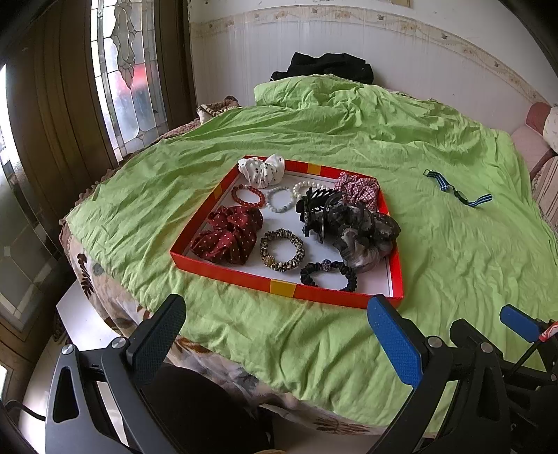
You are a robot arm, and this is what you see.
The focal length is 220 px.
Is pixel (431, 199) nearer to the camera than pixel (116, 103), or the other way round? Tell me briefly. The nearer to the camera, of pixel (116, 103) and pixel (431, 199), is pixel (431, 199).
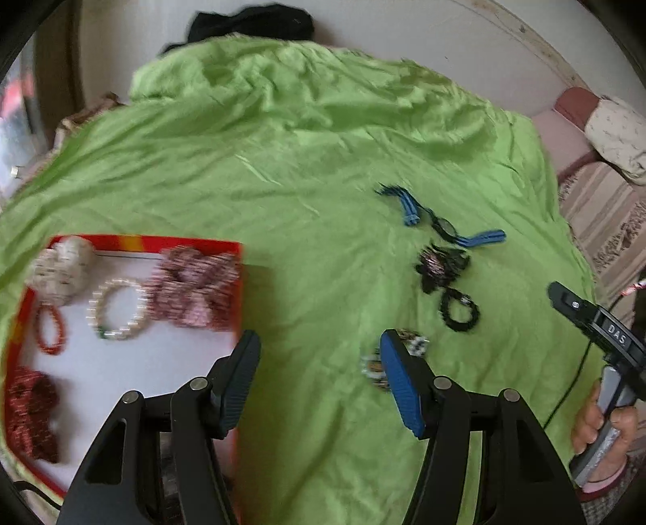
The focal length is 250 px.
Is pixel (290, 254) nearer to the camera than pixel (405, 375), or the other way round? Tell me briefly. The nearer to the camera, of pixel (405, 375) and pixel (290, 254), is pixel (405, 375).
